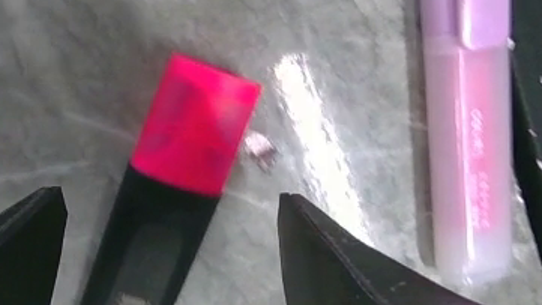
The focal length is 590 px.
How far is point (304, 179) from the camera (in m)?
0.178
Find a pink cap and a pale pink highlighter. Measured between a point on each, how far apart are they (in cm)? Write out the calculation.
Pink cap: at (195, 126), depth ≈ 15.4 cm
Pale pink highlighter: at (464, 101), depth ≈ 16.5 cm
Gap in the image plane ≈ 7.6 cm
Depth gap = 16.5 − 15.4 = 1.1 cm
Distance = √(gap in the image plane² + depth gap²) = √(7.6² + 1.1²) = 7.7 cm
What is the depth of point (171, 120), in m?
0.154
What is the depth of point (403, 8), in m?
0.171
